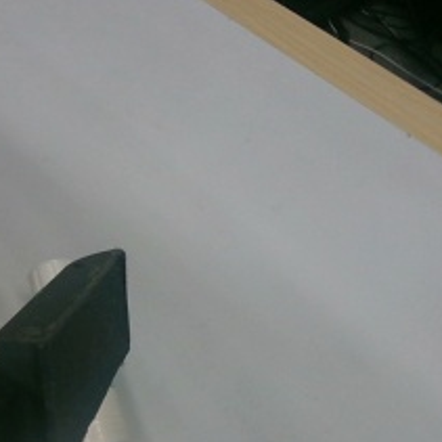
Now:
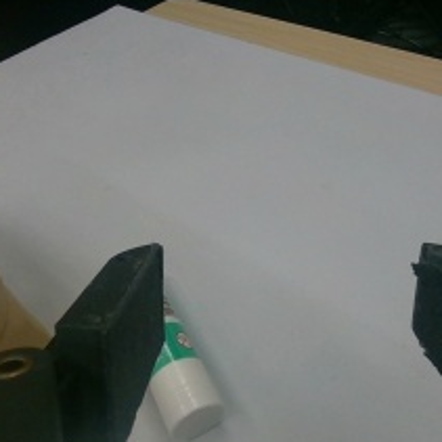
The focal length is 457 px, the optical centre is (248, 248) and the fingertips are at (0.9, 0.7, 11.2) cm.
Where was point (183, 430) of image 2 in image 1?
out of view
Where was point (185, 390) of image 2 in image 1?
[95, 424]
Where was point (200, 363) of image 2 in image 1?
[115, 392]
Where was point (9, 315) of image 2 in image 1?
out of view
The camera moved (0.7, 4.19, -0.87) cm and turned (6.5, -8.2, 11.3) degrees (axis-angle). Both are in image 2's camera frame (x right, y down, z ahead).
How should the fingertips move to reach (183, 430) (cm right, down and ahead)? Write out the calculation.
In image 1: out of view, so can't triangulate
Estimated depth ≈ 19.1 cm
Right of the camera = (x - centre x) · depth / focal length = (183 - 248) · 19.1 / 457 = -2.7 cm
Down from the camera = (y - centre y) · depth / focal length = (430 - 248) · 19.1 / 457 = 7.6 cm
From the fingertips = (right, down, depth) - fingertips = (-2.7, 7.6, 19.1) - (0.9, 0.7, 11.2) = (-3.6, 6.9, 7.9) cm
Is that point where the fingertips would close? no
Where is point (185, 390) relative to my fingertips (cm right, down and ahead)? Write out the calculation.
In image 1: (95, 424)
Lens distortion: small
With the camera's turn undone = (95, 424) rotated by (-6.5, 8.2, -11.3) degrees = (201, 501)
Parallax in y = 501 - 390 = 111 px
Pixels from centre = 501 - 248 = 253 px
Depth = (focal length · move down - pixels from centre · move ahead) / parallax = (457 · 4.19 - 253 · (-0.87)) / 111 = (1914.83 - (-220.11)) / 111 = 2134.94 / 111 = 19.2 cm
Right of the camera = (x - centre x) · depth / focal length = (185 - 248) · 19.2 / 457 = -2.6 cm
Down from the camera = (y - centre y) · depth / focal length = (390 - 248) · 19.2 / 457 = 6.0 cm
From the fingertips = (right, down, depth) - fingertips = (-2.6, 6.0, 19.2) - (0.9, 0.7, 11.2) = (-3.5, 5.3, 8.0) cm
Is that point where the fingertips would close? no
